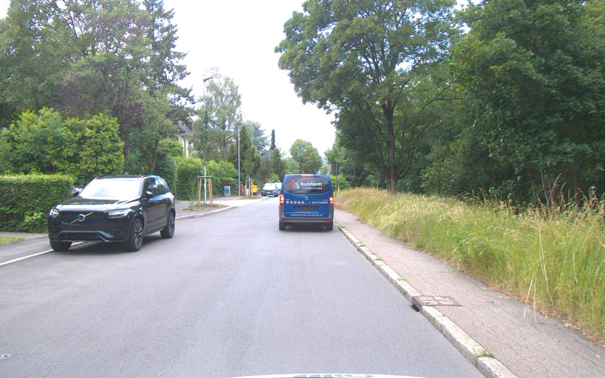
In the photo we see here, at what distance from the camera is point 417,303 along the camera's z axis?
6.59 metres

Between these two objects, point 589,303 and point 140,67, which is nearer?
point 589,303

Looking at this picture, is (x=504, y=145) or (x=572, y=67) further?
(x=504, y=145)

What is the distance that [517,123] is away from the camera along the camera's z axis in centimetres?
2000

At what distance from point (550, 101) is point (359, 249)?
9.05m

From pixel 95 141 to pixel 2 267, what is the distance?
1495 centimetres

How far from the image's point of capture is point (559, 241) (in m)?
6.39

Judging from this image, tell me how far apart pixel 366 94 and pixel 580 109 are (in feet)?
66.2

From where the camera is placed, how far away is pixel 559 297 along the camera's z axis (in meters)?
6.06

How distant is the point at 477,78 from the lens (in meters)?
16.5

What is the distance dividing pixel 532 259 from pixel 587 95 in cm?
1164

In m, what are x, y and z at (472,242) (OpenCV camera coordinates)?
(2.53, 0.82, 7.79)

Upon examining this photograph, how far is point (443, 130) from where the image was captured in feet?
151

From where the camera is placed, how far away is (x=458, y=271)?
8.56 m

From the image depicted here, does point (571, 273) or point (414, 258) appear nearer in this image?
point (571, 273)

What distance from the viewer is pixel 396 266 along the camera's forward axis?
906 centimetres

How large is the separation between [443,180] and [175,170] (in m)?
21.1

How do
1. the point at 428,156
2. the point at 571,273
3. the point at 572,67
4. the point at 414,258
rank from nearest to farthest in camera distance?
1. the point at 571,273
2. the point at 414,258
3. the point at 572,67
4. the point at 428,156

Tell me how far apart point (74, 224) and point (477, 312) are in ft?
28.8

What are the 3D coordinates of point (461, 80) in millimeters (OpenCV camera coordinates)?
(5634, -3661, 18586)

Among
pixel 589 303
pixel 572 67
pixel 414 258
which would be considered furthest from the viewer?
pixel 572 67

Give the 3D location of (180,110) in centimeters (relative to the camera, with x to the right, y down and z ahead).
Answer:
(-1526, -870, 6115)

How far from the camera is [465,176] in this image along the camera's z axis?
31.3 metres
